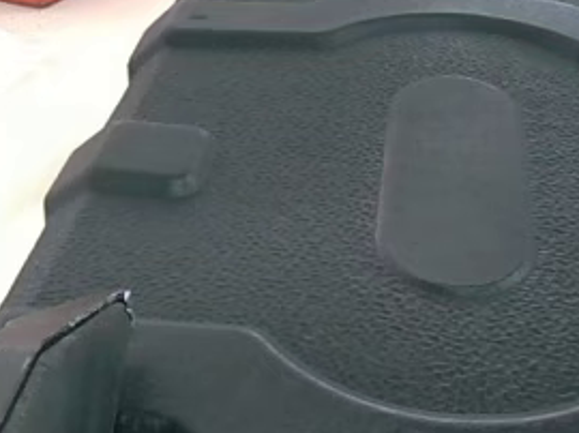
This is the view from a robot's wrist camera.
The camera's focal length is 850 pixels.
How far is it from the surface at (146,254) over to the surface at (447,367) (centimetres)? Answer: 4.9 cm
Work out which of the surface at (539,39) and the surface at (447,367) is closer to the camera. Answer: the surface at (447,367)
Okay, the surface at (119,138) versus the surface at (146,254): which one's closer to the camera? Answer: the surface at (146,254)
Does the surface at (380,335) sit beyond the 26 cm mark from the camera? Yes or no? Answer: no
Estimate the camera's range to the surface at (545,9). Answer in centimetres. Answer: 17.9 cm
